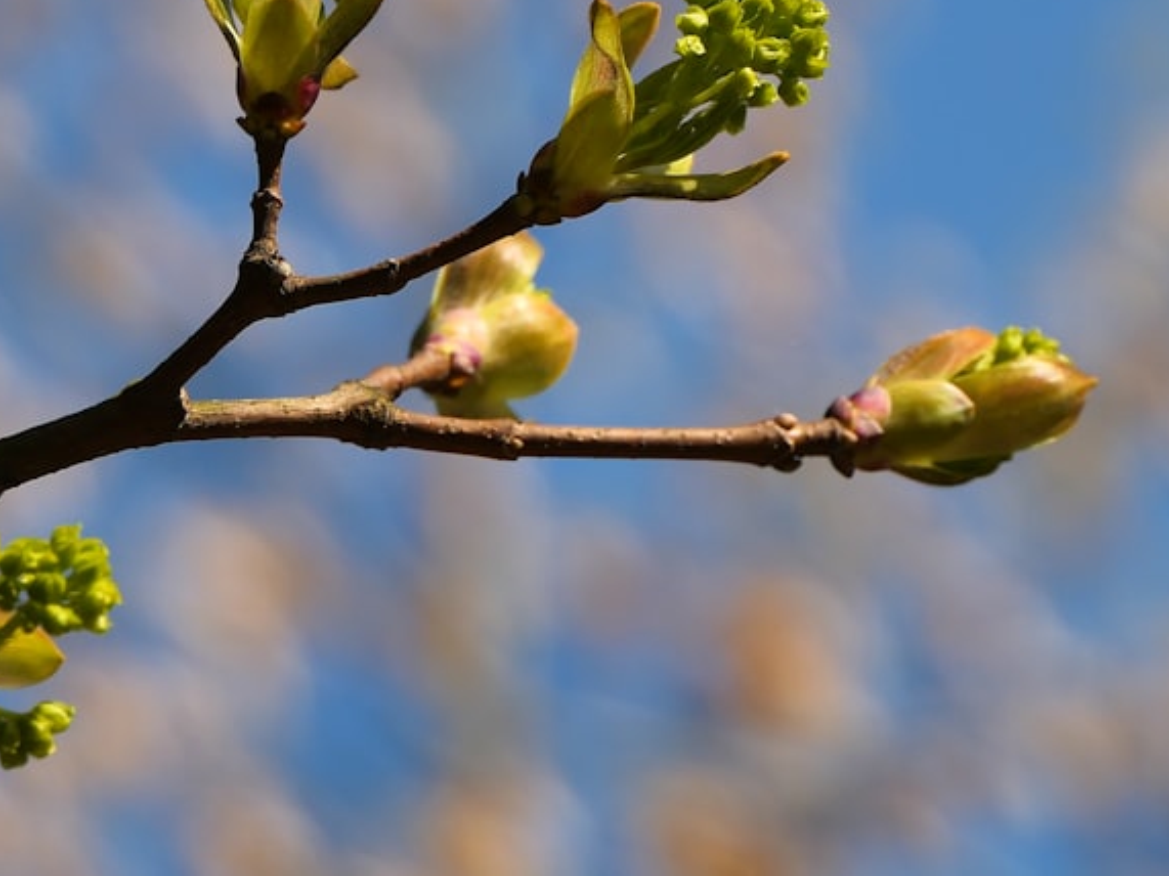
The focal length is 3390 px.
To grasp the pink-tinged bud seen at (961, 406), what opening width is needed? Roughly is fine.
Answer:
It measures about 1 cm.
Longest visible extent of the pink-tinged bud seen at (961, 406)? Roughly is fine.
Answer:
Estimated 2 cm.
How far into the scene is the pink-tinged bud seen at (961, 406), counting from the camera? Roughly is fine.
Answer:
The camera is 26 cm from the pink-tinged bud seen at (961, 406).
